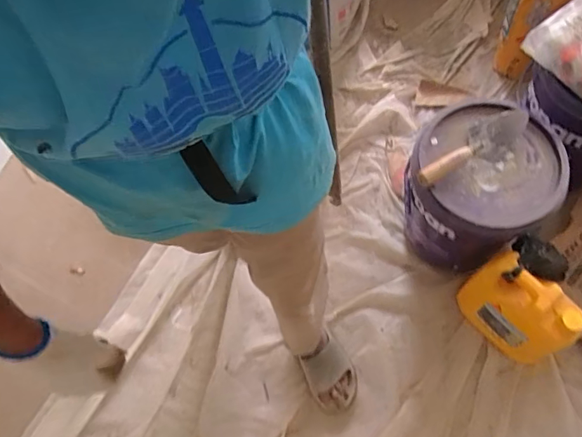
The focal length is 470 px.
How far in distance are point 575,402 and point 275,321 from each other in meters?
0.720

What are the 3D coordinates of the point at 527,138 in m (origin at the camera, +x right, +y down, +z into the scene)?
(0.486, -0.165, 0.923)

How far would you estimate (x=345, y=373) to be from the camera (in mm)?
1090

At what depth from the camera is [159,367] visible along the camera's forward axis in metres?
1.180

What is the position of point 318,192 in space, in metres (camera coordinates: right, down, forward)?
(0.036, -0.033, 0.595)

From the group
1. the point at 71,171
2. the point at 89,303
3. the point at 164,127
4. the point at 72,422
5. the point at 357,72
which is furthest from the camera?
the point at 357,72

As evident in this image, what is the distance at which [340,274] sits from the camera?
121.0 centimetres

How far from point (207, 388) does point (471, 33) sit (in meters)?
1.290

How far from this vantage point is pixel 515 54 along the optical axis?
127.3cm

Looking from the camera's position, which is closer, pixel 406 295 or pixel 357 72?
pixel 406 295

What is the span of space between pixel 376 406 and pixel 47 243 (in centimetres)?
95.6

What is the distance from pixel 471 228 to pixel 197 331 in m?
0.724

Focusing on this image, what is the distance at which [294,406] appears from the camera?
1.110 metres

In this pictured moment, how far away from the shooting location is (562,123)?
38.95 inches

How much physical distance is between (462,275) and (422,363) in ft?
0.775

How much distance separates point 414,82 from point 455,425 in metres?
0.958

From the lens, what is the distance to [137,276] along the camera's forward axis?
4.226ft

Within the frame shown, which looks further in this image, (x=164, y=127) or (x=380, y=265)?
(x=380, y=265)

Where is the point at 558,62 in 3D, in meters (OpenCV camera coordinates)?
(0.555, -0.323, 0.926)

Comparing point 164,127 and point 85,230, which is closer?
point 164,127

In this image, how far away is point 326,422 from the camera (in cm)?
109.0

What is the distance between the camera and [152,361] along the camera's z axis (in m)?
1.186

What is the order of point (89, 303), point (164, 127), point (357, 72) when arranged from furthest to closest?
point (357, 72) > point (89, 303) > point (164, 127)
